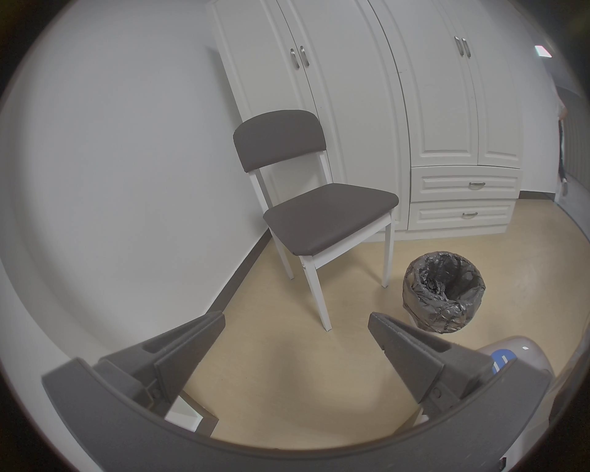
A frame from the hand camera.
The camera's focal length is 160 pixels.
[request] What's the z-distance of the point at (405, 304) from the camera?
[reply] Approximately 42.7 cm.
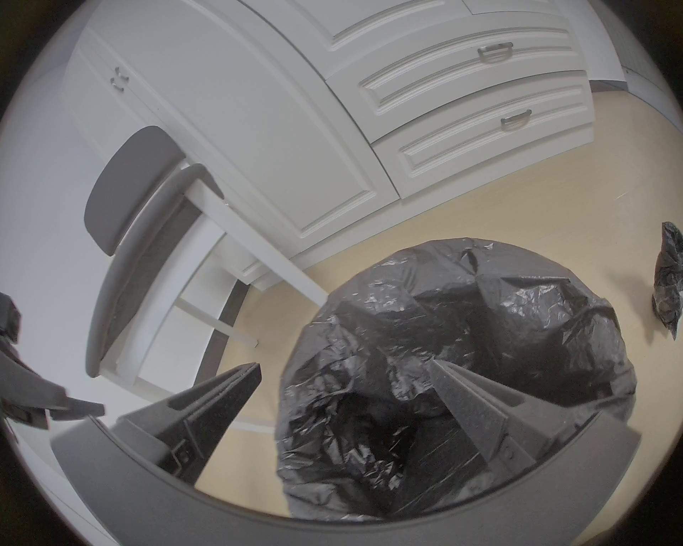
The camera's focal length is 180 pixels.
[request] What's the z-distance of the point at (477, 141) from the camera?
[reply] Approximately 34.3 cm.
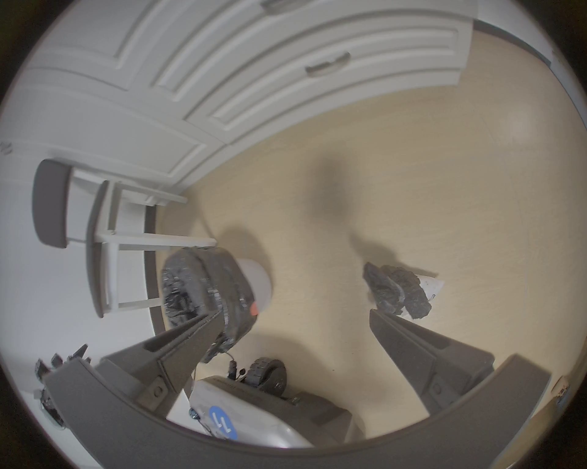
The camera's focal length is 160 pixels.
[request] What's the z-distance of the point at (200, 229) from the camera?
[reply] Approximately 64.2 cm.
